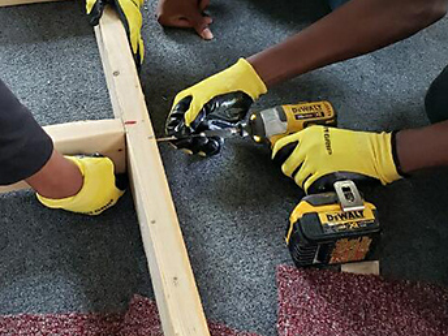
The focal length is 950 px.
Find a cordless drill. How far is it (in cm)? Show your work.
Position in the image: (326, 201)
Endpoints: (279, 106), (349, 261)
Apparent size = √((349 - 279)² + (261 - 106)²) = 170 px
Real size ≈ 19.9 cm
Depth = focal length × real size / apparent size = 950 × 19.9 / 170 = 111.2 cm
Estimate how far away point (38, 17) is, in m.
1.457
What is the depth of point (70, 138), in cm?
114.5
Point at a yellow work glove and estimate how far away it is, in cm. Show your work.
Position in the image: (336, 156)
Endpoints: (272, 155), (395, 158)
Apparent size = √((395 - 272)² + (158 - 155)²) = 123 px
Real size ≈ 15.3 cm
Depth = focal length × real size / apparent size = 950 × 15.3 / 123 = 118.2 cm
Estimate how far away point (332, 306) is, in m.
1.098
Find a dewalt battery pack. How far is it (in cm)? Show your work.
Position in the image: (332, 231)
Endpoints: (287, 235), (379, 227)
Apparent size = √((379 - 287)² + (235 - 227)²) = 92 px
Real size ≈ 10.7 cm
Depth = focal length × real size / apparent size = 950 × 10.7 / 92 = 110.5 cm
